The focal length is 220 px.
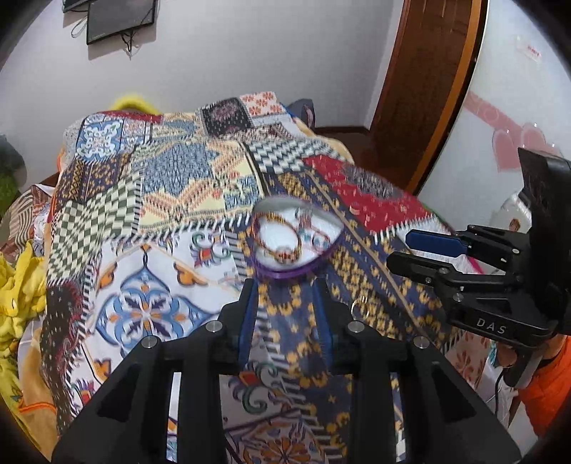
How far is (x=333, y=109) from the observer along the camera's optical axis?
1.680 m

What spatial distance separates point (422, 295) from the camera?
0.644 ft

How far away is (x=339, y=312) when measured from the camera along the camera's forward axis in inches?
3.39

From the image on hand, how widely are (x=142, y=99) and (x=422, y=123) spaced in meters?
2.013

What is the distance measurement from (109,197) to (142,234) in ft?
0.419

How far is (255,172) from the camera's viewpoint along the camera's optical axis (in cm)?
30.5

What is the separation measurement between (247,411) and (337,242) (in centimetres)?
16.7

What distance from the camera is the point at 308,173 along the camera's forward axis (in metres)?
0.327

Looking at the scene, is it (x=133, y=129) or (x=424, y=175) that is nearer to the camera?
(x=133, y=129)

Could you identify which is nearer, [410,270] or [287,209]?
[410,270]

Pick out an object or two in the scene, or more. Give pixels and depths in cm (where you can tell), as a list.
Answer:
- patterned bedspread (161, 200): 25.1 cm
- purple-rimmed jewelry dish (296, 238): 22.1 cm
- small gold ring (362, 307)

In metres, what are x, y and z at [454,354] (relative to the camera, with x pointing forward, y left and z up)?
(0.150, -0.176, -0.130)

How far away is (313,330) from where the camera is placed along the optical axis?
0.581 ft

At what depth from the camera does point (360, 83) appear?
61.48 inches

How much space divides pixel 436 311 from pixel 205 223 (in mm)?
279

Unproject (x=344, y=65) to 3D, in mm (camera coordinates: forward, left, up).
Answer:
(1360, -474, 1328)

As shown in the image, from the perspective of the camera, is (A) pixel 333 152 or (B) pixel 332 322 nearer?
(B) pixel 332 322

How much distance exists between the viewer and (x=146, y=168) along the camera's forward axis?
272mm
